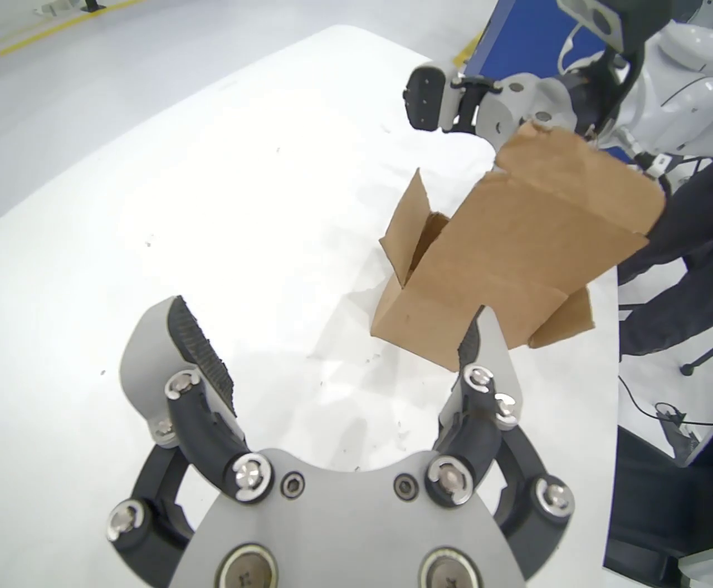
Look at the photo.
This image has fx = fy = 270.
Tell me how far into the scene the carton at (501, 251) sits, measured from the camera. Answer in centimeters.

about 13.0 cm

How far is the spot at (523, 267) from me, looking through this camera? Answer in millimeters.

about 132 mm

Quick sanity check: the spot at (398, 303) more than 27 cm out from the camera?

no

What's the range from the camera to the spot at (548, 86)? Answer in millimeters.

about 197 mm

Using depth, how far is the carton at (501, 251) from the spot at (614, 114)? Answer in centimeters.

about 20.0 cm

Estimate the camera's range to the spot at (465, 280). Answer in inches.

about 5.9 in

